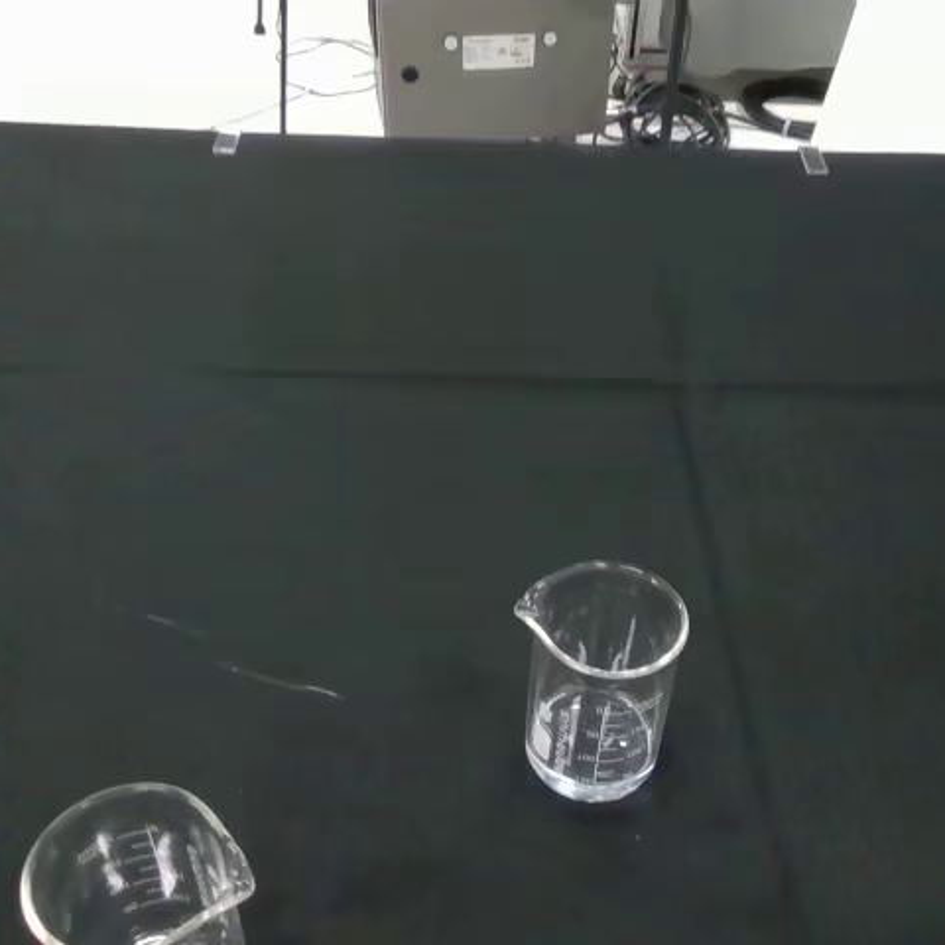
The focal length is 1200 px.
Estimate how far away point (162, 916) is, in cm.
48.4
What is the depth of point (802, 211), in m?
0.970
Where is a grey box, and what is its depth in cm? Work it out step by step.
Position in the image: (487, 60)
Edge pixels: (378, 69), (609, 69)
Apparent span = 609 − 378 = 231 px
True span ≈ 41.0 cm
Depth = focal length × true span / apparent span = 1200 × 41.0 / 231 = 213.0 cm
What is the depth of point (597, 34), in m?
2.124
